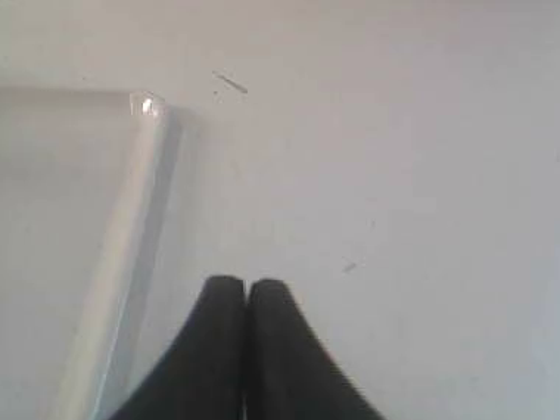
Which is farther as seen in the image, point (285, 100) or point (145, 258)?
point (285, 100)

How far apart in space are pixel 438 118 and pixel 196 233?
192 mm

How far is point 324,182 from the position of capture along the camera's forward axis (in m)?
0.43

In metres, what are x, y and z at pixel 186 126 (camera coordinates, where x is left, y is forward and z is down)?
(0.061, 0.471, -0.055)

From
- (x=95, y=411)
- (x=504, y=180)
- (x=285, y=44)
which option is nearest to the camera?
(x=95, y=411)

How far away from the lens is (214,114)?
48.4 centimetres

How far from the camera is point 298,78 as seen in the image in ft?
1.71

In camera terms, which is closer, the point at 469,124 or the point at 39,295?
the point at 39,295

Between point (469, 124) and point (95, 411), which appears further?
point (469, 124)

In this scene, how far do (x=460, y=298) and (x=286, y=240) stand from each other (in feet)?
0.30

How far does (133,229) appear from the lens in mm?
395

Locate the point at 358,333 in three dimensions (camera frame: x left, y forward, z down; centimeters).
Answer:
(-3.6, 34.7, 5.7)

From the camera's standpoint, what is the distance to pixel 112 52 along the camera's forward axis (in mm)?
545

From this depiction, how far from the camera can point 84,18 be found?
0.59 metres

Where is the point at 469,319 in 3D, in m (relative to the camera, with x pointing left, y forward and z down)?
(-0.089, 0.358, 0.051)

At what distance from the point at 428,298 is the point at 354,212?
0.07 m

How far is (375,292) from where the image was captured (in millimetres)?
367

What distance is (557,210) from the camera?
42.1 cm

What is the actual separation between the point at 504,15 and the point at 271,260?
35.4 centimetres

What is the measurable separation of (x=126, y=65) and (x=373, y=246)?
0.25 meters

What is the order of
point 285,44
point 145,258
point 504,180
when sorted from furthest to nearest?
point 285,44
point 504,180
point 145,258

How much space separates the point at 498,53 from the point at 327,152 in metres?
0.19

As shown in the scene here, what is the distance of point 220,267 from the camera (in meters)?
0.38
